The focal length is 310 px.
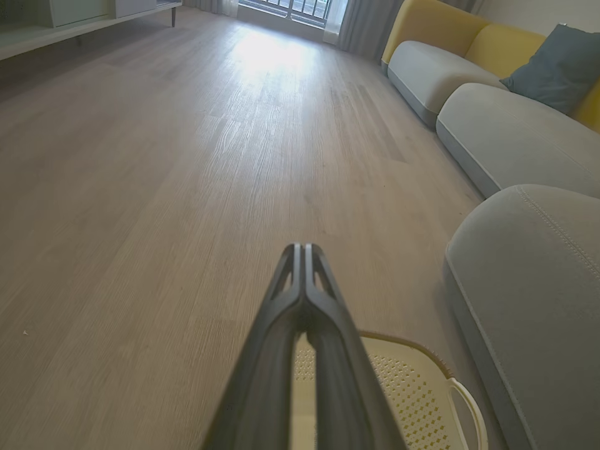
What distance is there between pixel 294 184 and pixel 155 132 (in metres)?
0.510

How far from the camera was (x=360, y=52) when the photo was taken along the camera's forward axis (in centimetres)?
317.0

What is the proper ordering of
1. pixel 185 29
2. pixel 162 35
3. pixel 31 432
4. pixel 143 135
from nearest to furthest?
pixel 31 432 < pixel 143 135 < pixel 162 35 < pixel 185 29

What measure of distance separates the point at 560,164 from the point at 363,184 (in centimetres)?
62.6

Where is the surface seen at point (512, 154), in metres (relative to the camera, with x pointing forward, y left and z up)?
(1.104, -0.796, 0.264)

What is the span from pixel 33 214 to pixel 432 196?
122.4 cm

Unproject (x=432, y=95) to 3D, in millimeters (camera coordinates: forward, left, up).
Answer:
(1714, -764, 748)

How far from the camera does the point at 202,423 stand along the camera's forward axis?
0.464 meters

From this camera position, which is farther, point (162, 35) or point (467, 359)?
point (162, 35)

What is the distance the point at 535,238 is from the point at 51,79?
5.322ft

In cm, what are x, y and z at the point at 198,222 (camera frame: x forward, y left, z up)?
(78.4, 25.6, 0.6)

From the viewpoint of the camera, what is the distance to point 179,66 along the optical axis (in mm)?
1589

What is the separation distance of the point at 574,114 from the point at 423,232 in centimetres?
119.8

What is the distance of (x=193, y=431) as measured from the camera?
0.458 metres

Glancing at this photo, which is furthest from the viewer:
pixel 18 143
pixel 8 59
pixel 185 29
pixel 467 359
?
pixel 185 29

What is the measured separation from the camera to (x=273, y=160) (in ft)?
3.604

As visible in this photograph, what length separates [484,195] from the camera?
4.286 feet

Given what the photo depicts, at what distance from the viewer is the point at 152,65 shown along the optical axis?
4.917 feet

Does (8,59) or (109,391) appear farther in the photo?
(8,59)

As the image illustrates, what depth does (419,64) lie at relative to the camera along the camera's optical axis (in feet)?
6.414

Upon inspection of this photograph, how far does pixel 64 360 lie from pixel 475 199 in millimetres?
1394

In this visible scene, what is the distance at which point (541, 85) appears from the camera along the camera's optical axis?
4.838ft

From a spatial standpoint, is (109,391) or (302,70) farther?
(302,70)
